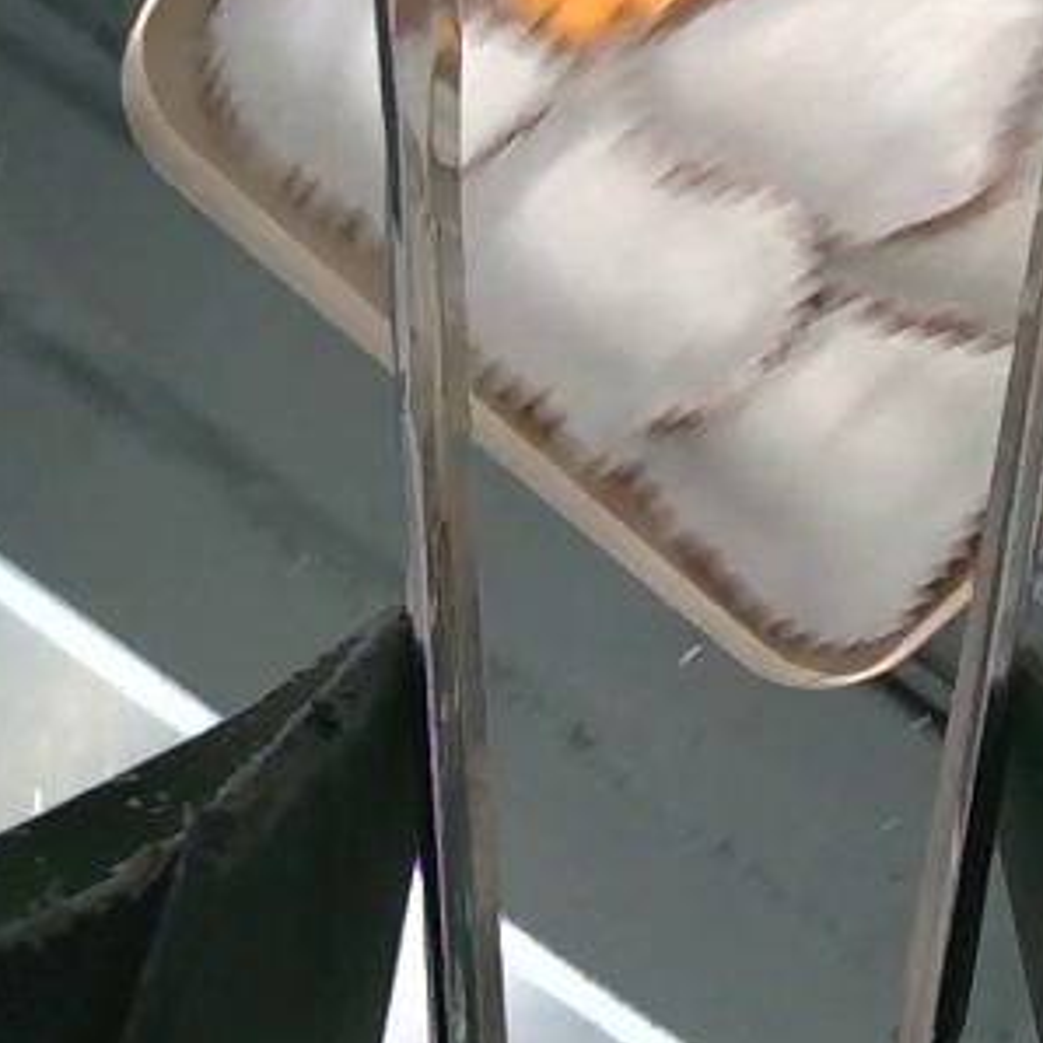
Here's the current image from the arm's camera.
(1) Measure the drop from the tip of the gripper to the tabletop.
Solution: 160 mm.
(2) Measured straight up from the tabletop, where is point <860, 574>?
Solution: 27 mm.
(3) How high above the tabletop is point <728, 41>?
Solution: 22 mm.
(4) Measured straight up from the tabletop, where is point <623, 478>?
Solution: 34 mm.
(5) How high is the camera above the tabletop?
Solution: 292 mm.
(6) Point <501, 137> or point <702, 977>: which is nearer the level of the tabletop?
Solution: Point <702, 977>.
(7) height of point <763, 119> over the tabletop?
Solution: 22 mm.
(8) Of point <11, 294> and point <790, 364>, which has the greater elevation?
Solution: Point <790, 364>.
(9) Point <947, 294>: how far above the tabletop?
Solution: 21 mm.
